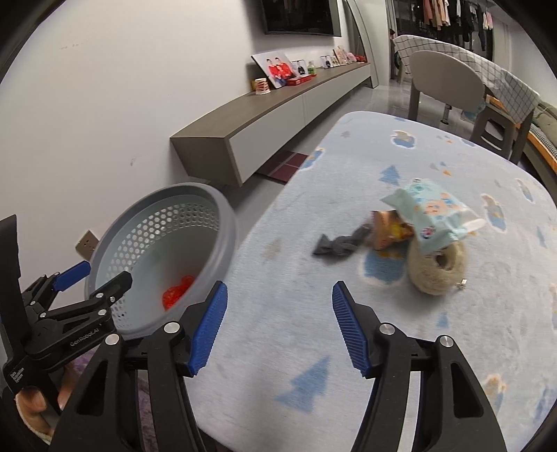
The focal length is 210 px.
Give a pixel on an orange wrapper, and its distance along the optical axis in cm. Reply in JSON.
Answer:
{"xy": [388, 229], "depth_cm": 20.3}

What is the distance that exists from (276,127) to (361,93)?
2.072 meters

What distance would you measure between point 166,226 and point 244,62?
1013 mm

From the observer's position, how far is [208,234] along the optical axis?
0.380m

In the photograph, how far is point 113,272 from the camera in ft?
0.956

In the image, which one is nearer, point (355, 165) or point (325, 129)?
point (355, 165)

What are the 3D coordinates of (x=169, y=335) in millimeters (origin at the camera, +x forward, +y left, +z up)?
(68, 42, -37)

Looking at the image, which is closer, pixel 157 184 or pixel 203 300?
pixel 203 300

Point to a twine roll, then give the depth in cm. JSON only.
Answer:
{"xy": [437, 269], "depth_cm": 15.0}

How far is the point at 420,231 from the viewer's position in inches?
6.26

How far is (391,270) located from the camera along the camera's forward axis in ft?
0.653

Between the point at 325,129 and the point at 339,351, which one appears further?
the point at 325,129

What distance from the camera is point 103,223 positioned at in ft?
1.898

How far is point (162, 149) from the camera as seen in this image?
704 millimetres

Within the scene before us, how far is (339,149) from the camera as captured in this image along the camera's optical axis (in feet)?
1.153

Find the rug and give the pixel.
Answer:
(148,414)

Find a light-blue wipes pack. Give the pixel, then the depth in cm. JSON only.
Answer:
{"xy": [432, 212], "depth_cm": 15.1}

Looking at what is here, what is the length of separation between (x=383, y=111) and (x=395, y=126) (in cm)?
170.2

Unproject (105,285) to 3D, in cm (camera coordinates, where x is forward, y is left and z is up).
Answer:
(13.5, 15.0, -4.1)

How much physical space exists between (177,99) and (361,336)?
0.947 m

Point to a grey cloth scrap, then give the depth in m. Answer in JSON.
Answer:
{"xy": [339, 243], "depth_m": 0.210}

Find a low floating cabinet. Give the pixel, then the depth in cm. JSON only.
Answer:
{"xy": [279, 114], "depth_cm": 77.7}

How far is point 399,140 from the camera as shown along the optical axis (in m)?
0.357
